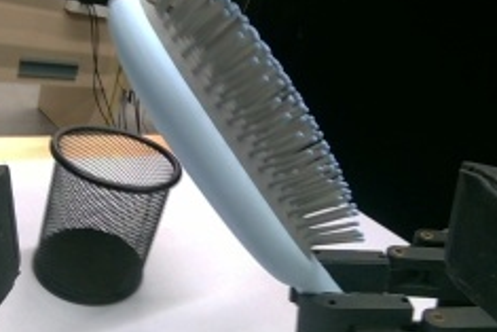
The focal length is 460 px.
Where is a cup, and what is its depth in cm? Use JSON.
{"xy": [104, 218], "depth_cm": 28.6}
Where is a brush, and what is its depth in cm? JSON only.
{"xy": [231, 142], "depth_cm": 14.7}
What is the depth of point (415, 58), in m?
1.24
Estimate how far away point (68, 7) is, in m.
1.50
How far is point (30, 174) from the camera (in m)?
0.45
